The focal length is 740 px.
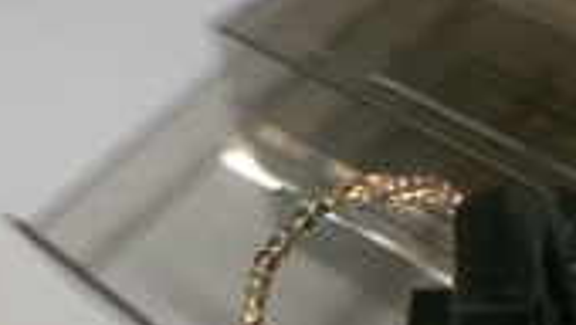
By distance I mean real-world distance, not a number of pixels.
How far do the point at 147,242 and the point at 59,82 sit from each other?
4.34 inches

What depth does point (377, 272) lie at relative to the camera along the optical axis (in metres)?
0.279

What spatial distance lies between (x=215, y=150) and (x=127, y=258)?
0.061 m

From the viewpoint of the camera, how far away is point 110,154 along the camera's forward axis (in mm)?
345

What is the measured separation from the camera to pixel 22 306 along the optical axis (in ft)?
0.984

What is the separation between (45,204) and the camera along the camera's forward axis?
1.086 ft

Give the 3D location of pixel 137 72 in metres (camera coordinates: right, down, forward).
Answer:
(-0.068, -0.042, 0.378)

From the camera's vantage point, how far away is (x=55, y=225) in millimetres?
324

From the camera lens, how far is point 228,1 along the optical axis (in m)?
0.405

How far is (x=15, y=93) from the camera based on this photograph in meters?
0.380

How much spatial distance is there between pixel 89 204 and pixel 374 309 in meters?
0.129

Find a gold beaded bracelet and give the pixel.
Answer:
(299, 299)

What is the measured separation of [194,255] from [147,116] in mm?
83

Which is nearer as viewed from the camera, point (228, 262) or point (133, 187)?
point (228, 262)

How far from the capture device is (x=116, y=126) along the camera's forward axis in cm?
35.6

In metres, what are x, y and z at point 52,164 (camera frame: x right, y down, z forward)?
(-0.097, 0.002, 0.346)
